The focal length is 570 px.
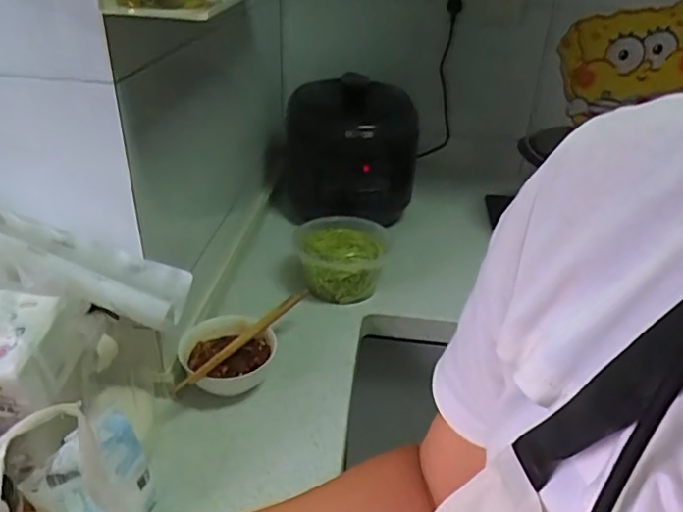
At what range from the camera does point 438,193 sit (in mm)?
1329

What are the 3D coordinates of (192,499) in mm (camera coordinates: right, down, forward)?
(-169, 277, 650)

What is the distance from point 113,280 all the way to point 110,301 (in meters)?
0.024

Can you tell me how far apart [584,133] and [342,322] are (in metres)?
0.706

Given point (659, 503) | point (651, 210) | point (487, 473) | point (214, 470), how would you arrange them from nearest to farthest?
point (659, 503), point (651, 210), point (487, 473), point (214, 470)

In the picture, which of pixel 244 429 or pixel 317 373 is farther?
pixel 317 373

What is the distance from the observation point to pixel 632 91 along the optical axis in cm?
128.6

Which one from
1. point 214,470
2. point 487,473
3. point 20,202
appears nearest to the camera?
point 487,473

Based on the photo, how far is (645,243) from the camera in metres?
0.213

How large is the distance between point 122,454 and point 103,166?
395mm

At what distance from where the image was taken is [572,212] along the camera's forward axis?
0.239 meters

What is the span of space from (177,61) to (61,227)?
31.7 cm

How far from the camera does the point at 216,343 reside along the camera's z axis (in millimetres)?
790

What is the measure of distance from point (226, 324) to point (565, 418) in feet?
2.068

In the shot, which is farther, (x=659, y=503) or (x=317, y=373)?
(x=317, y=373)

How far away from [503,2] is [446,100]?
23.5cm

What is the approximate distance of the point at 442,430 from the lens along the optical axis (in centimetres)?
36.4

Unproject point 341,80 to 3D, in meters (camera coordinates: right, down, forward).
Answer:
(-0.001, -0.365, 1.193)

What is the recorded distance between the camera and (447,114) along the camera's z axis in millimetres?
1299

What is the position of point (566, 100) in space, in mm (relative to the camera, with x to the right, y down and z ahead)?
(519, -359, 1318)

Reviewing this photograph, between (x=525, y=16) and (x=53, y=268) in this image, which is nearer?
(x=53, y=268)

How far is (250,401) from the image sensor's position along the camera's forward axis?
77.0 cm

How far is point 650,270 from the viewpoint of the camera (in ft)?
0.684
